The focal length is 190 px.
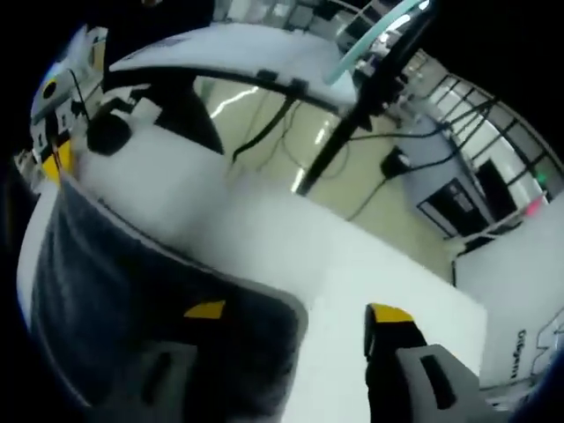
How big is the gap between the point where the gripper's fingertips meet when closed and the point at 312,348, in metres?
0.073

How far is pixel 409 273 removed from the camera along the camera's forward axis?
0.243 m

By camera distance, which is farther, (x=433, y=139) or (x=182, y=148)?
(x=433, y=139)

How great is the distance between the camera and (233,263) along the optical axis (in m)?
0.162

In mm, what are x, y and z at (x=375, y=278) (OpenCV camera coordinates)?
(104, 75, 214)

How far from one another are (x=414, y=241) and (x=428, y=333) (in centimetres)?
162.9

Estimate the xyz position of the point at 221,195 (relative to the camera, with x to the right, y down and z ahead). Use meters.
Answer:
(-0.077, -0.026, 0.187)

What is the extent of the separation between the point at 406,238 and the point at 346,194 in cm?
72.8

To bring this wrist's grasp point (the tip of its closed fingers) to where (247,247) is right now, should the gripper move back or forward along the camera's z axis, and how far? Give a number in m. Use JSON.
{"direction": "forward", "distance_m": 0.047}

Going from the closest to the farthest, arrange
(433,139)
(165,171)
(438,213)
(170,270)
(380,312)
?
(380,312), (170,270), (165,171), (433,139), (438,213)

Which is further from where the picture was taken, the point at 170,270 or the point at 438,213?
the point at 438,213

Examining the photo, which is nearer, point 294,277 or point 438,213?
point 294,277

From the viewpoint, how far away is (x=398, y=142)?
189.3 centimetres

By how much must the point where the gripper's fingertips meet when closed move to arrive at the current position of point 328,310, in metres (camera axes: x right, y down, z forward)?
(0.024, 0.038, 0.047)

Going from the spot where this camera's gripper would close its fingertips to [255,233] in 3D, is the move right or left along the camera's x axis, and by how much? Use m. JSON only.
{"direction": "left", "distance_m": 0.050}

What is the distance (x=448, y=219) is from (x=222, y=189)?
2153mm

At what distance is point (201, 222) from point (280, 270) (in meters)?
0.091

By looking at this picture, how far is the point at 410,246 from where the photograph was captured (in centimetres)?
147.7

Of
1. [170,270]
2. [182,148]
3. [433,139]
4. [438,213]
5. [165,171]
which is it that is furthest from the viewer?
[438,213]

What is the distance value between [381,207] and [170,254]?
1.663 metres

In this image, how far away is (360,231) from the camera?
239 millimetres

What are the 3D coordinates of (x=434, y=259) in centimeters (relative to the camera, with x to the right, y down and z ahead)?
(151.0, 42.7, 156.3)

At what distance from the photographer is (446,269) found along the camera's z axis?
160.9cm

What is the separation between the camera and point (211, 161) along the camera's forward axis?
20.1cm

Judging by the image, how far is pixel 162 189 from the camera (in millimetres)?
163

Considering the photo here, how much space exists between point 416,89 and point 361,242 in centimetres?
510.8

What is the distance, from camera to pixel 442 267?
1.585m
